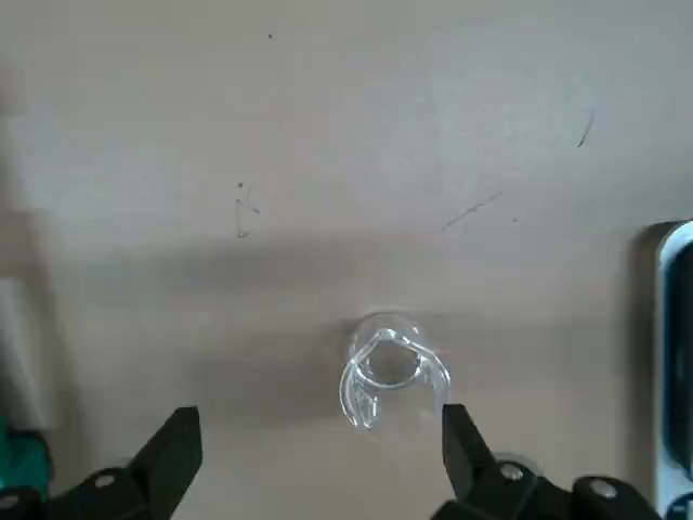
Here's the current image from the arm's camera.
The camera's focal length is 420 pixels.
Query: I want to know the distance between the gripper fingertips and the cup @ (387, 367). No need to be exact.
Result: 10 centimetres.
